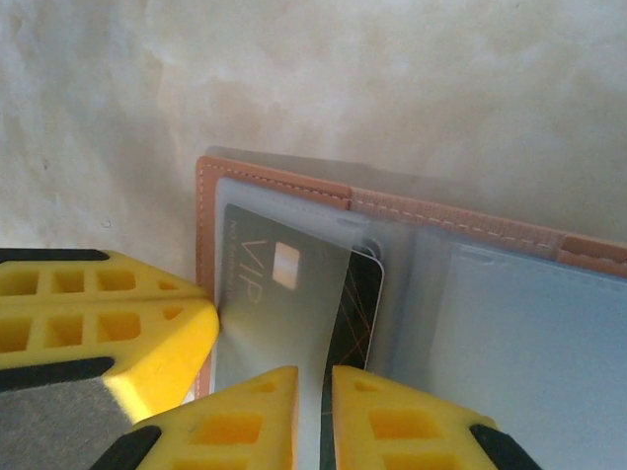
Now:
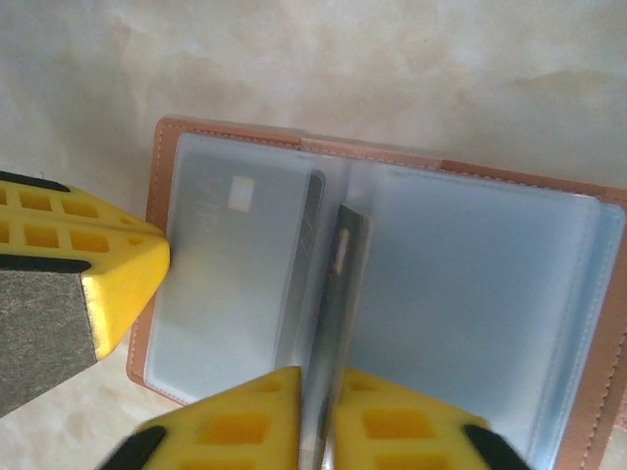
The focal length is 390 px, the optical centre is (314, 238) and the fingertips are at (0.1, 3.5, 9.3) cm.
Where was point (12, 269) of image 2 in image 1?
[21, 387]
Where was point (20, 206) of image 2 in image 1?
[49, 293]
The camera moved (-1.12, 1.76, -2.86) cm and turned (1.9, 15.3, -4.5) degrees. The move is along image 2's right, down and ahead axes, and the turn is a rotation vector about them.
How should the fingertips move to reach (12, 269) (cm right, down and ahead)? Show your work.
In image 1: (21, 387)
Lens distortion: small
Corrected for the turn = (21, 387) rotated by (-1.9, -15.3, 4.5) degrees = (-214, 415)
Disparity in x = -214 − 12 = -226 px
Pixels from centre = -214 − 314 = -528 px
Depth = (focal length × move right − pixels from centre × move ahead) / disparity = (390 × (-1.12) − (-528) × (-2.86)) / (-226) = (-436.8 − 1510.08) / (-226) = -1946.88 / (-226) = 8.6 cm
Right of the camera = (x − centre x) × depth / focal length = (12 − 314) × 8.6 / 390 = -6.7 cm
Down from the camera = (y − centre y) × depth / focal length = (269 − 238) × 8.6 / 390 = 0.7 cm
Offset = (right, down, depth) − fingertips = (-6.7, 0.7, 8.6) − (0.1, 3.5, 9.3) = (-6.8, -2.8, -0.7) cm
Would closing now pinch that exact spot? no
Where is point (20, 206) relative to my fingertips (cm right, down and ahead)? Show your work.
In image 1: (49, 293)
Lens distortion: small
Corrected for the turn = (49, 293) rotated by (-1.9, -15.3, 4.5) degrees = (-150, 292)
Disparity in x = -150 − 20 = -170 px
Pixels from centre = -150 − 314 = -464 px
Depth = (focal length × move right − pixels from centre × move ahead) / disparity = (390 × (-1.12) − (-464) × (-2.86)) / (-170) = (-436.8 − 1327.04) / (-170) = -1763.84 / (-170) = 10.4 cm
Right of the camera ≈ -8.0 cm
Down from the camera ≈ -0.8 cm
Offset = (right, down, depth) − fingertips = (-8.0, -0.8, 10.4) − (0.1, 3.5, 9.3) = (-8.1, -4.3, 1.1) cm
Would closing now pinch that exact spot? no
